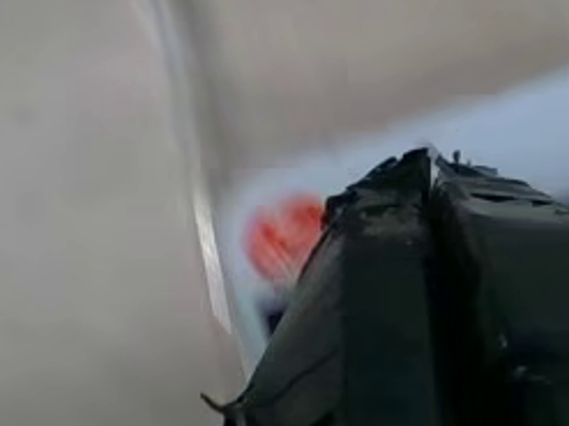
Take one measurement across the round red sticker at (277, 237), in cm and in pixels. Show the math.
Actual size ~ 1.1 cm
Endpoints: (258, 271), (304, 194)
Apparent size = sqrt((304 - 258)**2 + (271 - 194)**2) = 90 px
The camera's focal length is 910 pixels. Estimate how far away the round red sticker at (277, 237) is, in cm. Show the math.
Depth = focal length * actual size / apparent size = 910 * 1.1 / 90 = 11.1 cm
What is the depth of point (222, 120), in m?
0.115
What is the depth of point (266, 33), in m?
0.119
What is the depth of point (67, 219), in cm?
11.4
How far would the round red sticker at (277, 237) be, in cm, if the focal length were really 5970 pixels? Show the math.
Depth = focal length * actual size / apparent size = 5970 * 1.1 / 90 = 73.0 cm
